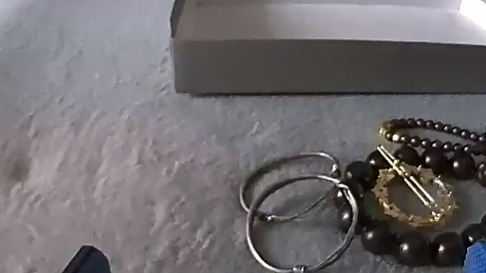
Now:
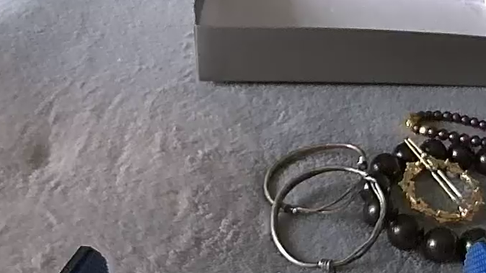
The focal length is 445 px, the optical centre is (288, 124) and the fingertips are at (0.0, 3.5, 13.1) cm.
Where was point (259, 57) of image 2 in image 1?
[235, 69]
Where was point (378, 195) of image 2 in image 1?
[351, 202]
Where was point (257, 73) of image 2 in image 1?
[232, 84]
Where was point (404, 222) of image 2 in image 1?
[377, 228]
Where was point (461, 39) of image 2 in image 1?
[436, 47]
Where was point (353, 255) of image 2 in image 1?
[327, 261]
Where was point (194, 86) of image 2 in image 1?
[170, 99]
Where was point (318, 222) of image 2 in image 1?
[292, 229]
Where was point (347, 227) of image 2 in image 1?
[320, 234]
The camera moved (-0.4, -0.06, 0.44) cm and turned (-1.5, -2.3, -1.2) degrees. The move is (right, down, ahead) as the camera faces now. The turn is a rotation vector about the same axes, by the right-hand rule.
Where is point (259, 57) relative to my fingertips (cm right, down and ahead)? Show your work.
Same point in image 1: (235, 69)
Lens distortion: small
Corrected for the turn = (235, 69) rotated by (1.5, 2.3, 1.2) degrees = (254, 56)
Disparity in x = 254 - 259 = -5 px, too small to triangulate
Estimated depth: about 25.4 cm
Right of the camera = (x - centre x) * depth / focal length = (259 - 288) * 25.4 / 445 = -1.7 cm
Down from the camera = (y - centre y) * depth / focal length = (57 - 124) * 25.4 / 445 = -3.8 cm
From the fingertips = (right, down, depth) - fingertips = (-1.7, -3.8, 25.4) - (0.0, 3.5, 13.1) = (-1.7, -7.3, 12.3) cm
If I closed now, would that point be between the fingertips? no
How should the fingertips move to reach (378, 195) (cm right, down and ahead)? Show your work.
Same point in image 1: (351, 202)
Lens distortion: too large to triangulate
Estimated depth: about 17.8 cm
Right of the camera = (x - centre x) * depth / focal length = (378 - 288) * 17.8 / 445 = 3.6 cm
Down from the camera = (y - centre y) * depth / focal length = (195 - 124) * 17.8 / 445 = 2.8 cm
From the fingertips = (right, down, depth) - fingertips = (3.6, 2.8, 17.8) - (0.0, 3.5, 13.1) = (3.6, -0.7, 4.7) cm
If I closed now, would that point be between the fingertips? no
